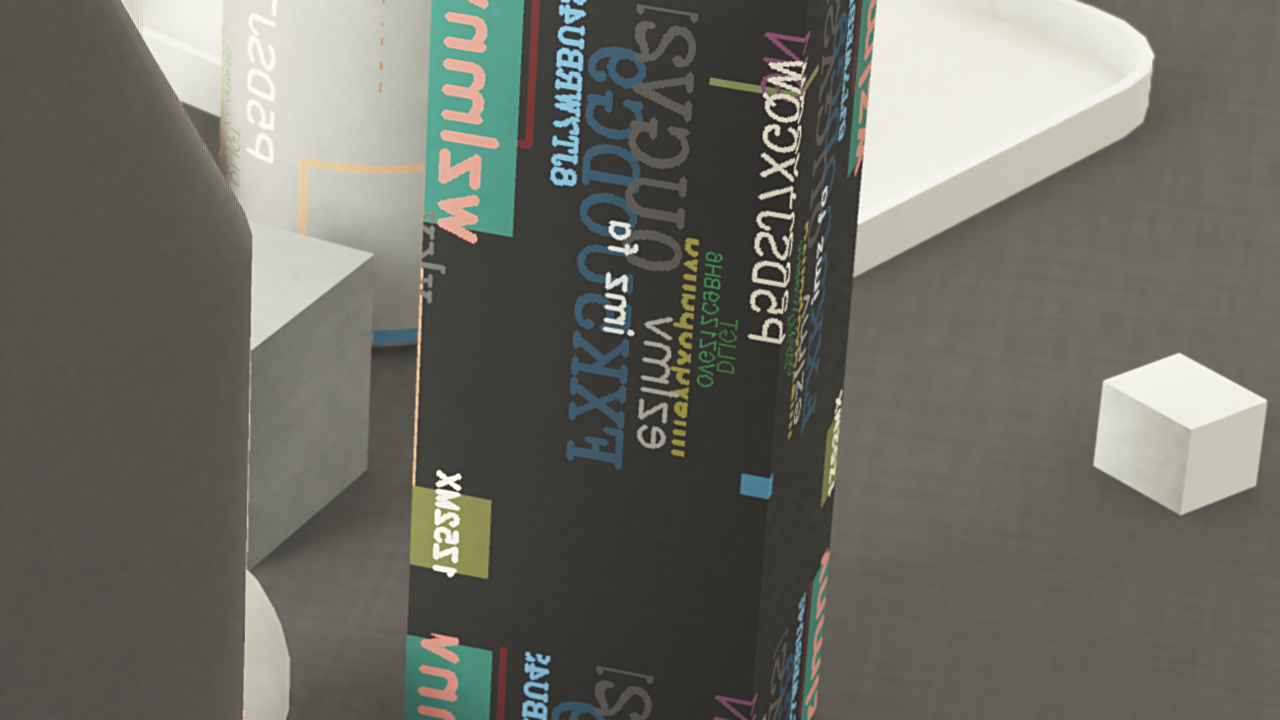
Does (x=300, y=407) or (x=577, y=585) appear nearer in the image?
(x=577, y=585)

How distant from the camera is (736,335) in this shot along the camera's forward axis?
0.88 metres

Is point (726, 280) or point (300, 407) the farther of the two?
point (300, 407)

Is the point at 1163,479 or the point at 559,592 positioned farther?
the point at 1163,479

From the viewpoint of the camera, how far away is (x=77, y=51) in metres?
0.62

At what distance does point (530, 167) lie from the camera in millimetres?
875

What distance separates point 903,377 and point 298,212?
0.506ft

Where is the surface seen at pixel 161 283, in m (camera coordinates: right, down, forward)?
(-0.065, -0.010, 0.622)

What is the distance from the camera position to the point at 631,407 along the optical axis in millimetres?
892

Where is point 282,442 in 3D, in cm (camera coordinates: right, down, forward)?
(-8.0, 1.8, 102.8)

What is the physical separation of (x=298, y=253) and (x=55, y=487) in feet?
1.41

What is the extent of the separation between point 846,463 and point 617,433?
7.92 inches

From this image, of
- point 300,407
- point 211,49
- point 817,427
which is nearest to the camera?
point 817,427

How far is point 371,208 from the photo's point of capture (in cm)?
110.2

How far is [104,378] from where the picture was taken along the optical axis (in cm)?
61.5

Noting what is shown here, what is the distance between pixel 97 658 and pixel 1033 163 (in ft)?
2.07

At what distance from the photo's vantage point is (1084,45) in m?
1.31

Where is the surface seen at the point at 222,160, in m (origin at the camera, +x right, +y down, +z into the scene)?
(-0.102, -0.049, 1.126)

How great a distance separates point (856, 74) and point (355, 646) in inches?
7.32

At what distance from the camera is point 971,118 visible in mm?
1263

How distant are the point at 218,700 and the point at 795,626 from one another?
0.981ft

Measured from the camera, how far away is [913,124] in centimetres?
125.8

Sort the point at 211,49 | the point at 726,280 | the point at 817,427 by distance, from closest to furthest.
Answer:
the point at 726,280 < the point at 817,427 < the point at 211,49
